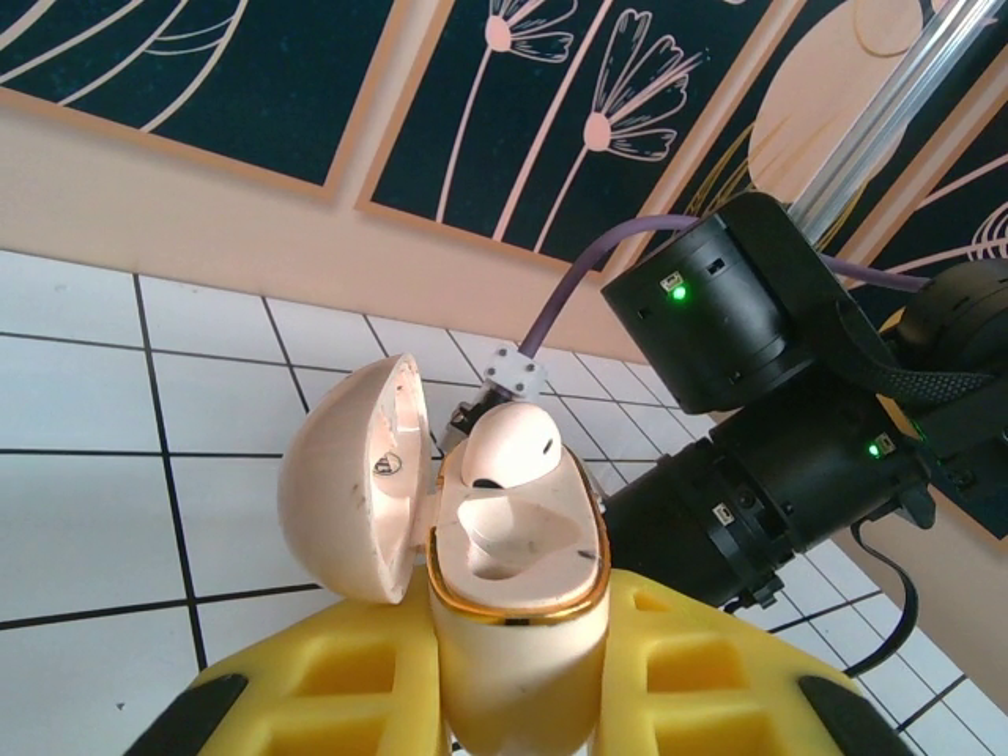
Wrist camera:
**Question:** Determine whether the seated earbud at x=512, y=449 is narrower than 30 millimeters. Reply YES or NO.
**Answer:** YES

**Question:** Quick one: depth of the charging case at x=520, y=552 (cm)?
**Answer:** 8.0 centimeters

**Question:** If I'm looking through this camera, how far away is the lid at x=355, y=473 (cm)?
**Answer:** 7.7 centimeters

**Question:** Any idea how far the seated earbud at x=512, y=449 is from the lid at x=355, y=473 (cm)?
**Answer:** 2.2 centimeters

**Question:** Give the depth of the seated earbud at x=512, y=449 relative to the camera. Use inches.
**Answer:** 3.4 inches

